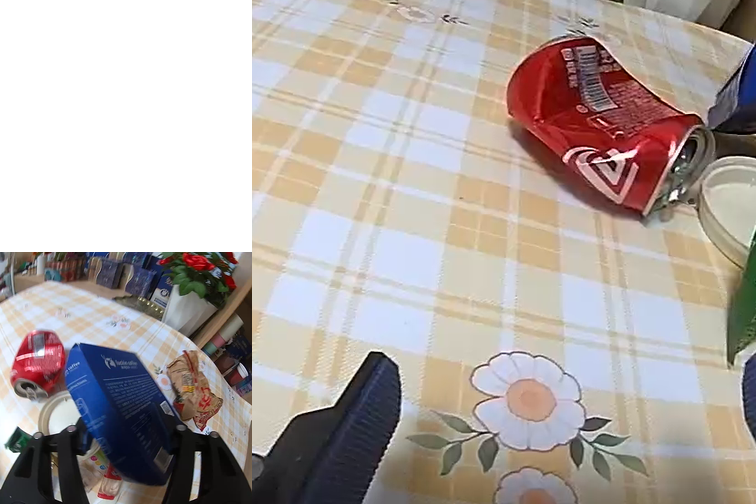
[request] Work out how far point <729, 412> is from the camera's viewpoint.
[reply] 0.201 m
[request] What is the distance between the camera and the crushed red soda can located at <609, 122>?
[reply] 0.272 m
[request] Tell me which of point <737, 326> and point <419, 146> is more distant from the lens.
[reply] point <419, 146>
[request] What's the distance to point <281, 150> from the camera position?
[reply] 0.233 m
